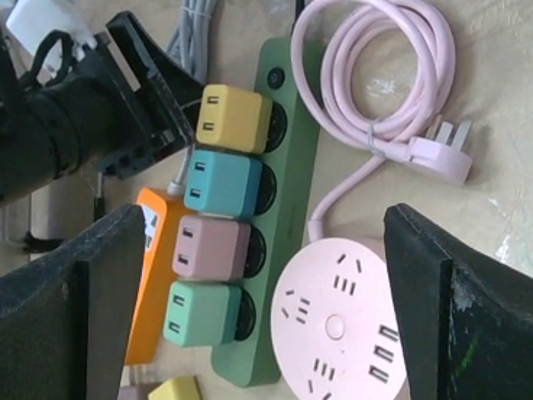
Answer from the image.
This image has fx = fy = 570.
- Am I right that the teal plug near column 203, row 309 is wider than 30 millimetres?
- yes
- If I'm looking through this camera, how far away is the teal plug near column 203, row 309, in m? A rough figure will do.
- 0.38 metres
